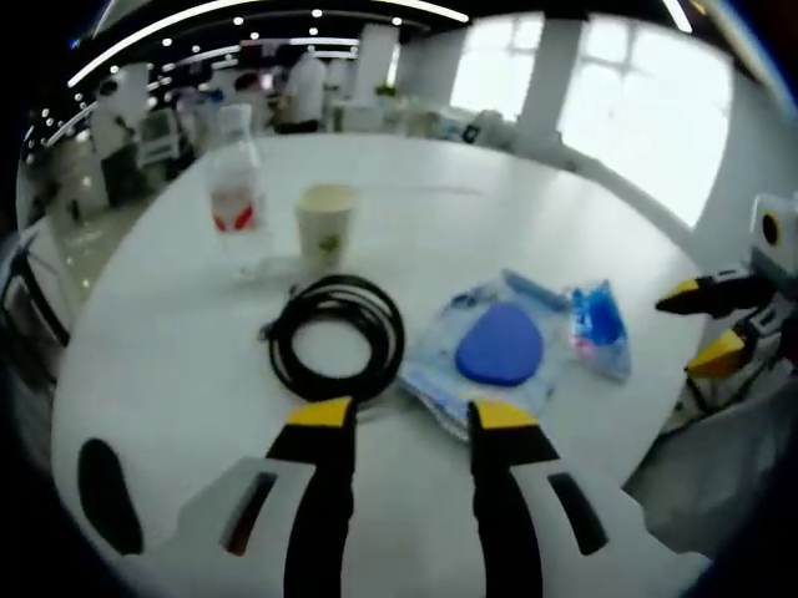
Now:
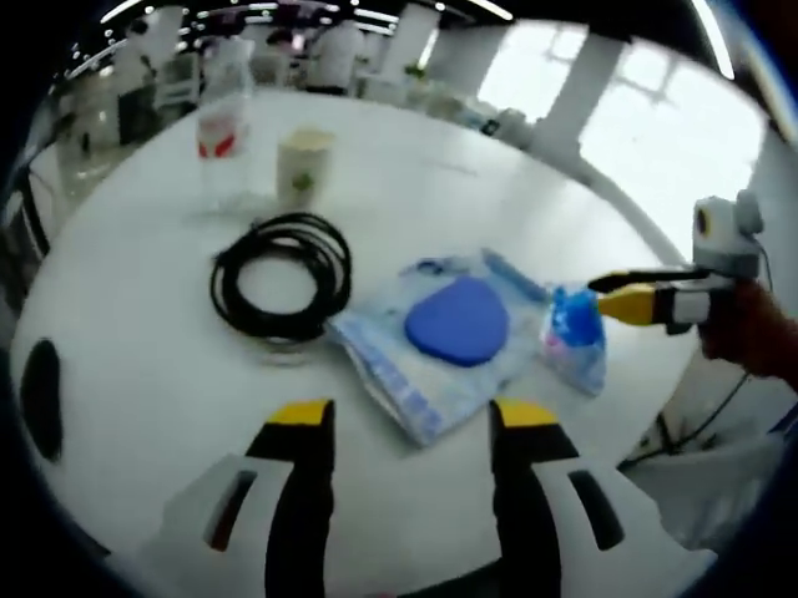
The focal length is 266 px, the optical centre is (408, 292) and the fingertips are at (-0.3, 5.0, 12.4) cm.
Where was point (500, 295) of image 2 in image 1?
[528, 313]
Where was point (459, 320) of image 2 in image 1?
[501, 346]
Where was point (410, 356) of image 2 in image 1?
[469, 389]
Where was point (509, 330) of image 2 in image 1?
[543, 344]
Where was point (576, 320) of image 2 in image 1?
[597, 317]
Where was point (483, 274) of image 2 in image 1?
[509, 296]
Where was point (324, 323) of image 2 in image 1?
[392, 379]
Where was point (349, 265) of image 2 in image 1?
[400, 322]
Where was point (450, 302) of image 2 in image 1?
[489, 330]
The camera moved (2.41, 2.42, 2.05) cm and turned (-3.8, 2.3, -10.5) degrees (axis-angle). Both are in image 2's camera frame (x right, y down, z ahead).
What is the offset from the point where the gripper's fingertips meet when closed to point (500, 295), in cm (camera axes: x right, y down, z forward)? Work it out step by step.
Match in image 1: (528, 313)
Lens distortion: too large to triangulate
Estimated depth ≈ 25.0 cm
Right of the camera ≈ 9.0 cm
Down from the camera ≈ 0.3 cm
Offset = (right, down, depth) - fingertips = (9.0, 0.3, 25.0) - (-0.3, 5.0, 12.4) = (9.3, -4.7, 12.6) cm
Between the fingers? no
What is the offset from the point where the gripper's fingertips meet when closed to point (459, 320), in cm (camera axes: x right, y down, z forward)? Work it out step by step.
Match in image 1: (501, 346)
Lens distortion: too large to triangulate
Estimated depth ≈ 20.7 cm
Right of the camera = (x - centre x) · depth / focal length = (459 - 408) · 20.7 / 266 = 4.0 cm
Down from the camera = (y - centre y) · depth / focal length = (320 - 292) · 20.7 / 266 = 2.2 cm
Offset = (right, down, depth) - fingertips = (4.0, 2.2, 20.7) - (-0.3, 5.0, 12.4) = (4.3, -2.8, 8.3) cm
Between the fingers? no
